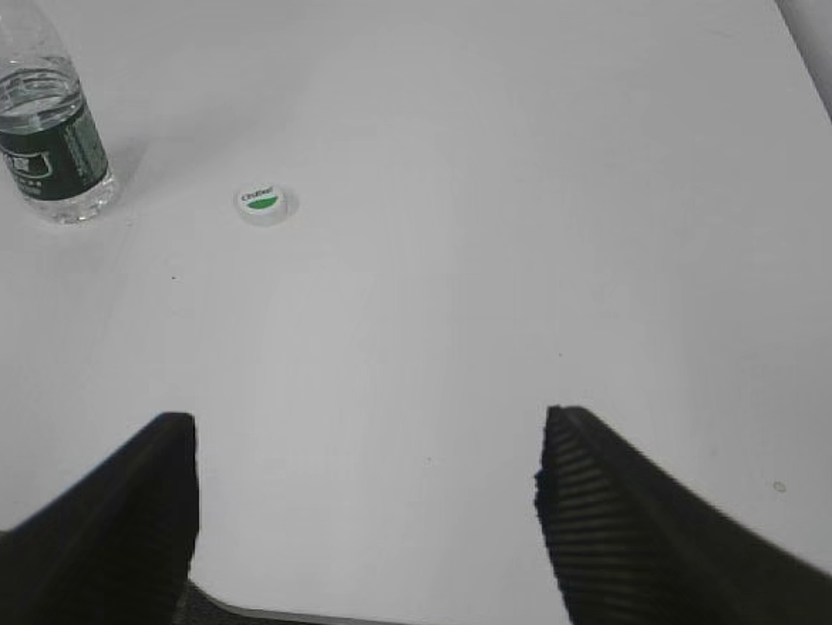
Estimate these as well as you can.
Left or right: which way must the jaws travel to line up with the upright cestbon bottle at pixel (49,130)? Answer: Going by the photo, left.
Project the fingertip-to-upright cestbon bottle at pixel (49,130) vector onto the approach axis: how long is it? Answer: Around 0.315 metres forward.
